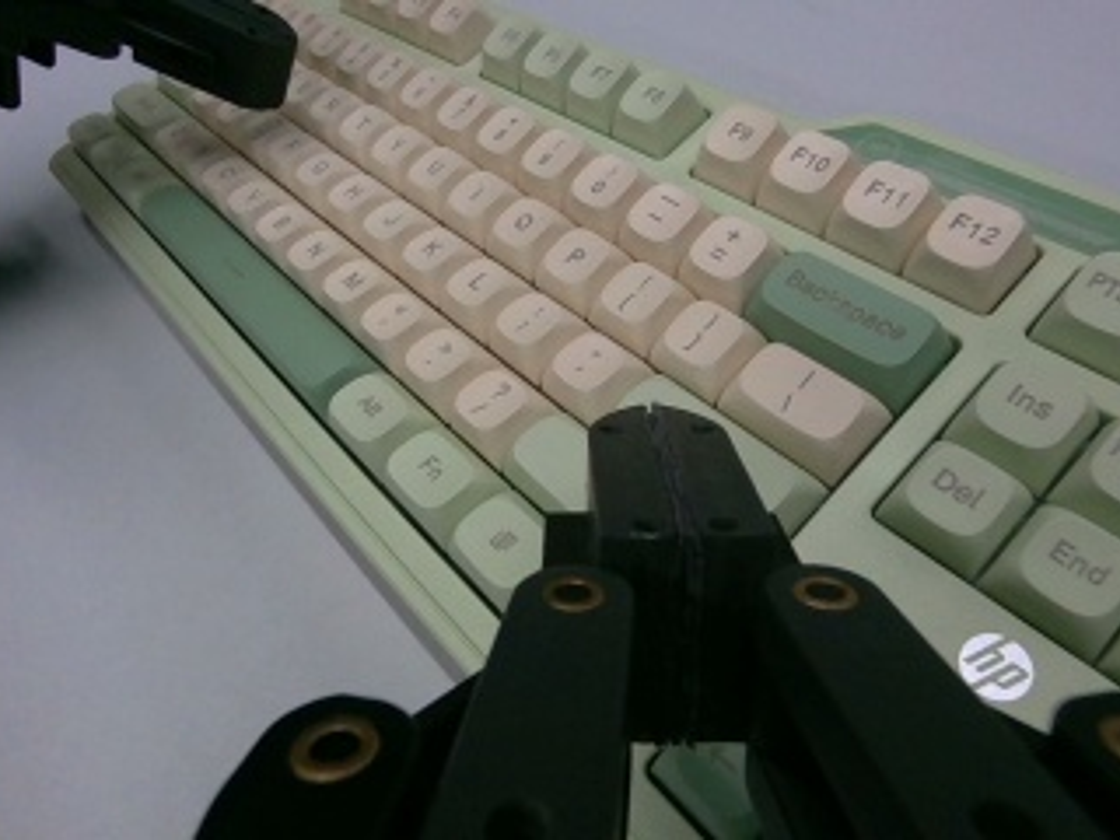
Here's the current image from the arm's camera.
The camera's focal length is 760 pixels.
Q: Actual length of the Enter key, please. Answer in a sentence.
A: The longest measurement of the Enter key is around 0.036 m.
Q: How wide is the Enter key where the fingers would close on it? Answer in a sentence.
A: Side to side, the width of the Enter key is about 0.018 m.
Q: whats closer to the camera the Enter key or the green space bar at pixel (320, 358)
Answer in a sentence.
A: Of the Enter key and the green space bar at pixel (320, 358), the lower depth value goes to the Enter key.
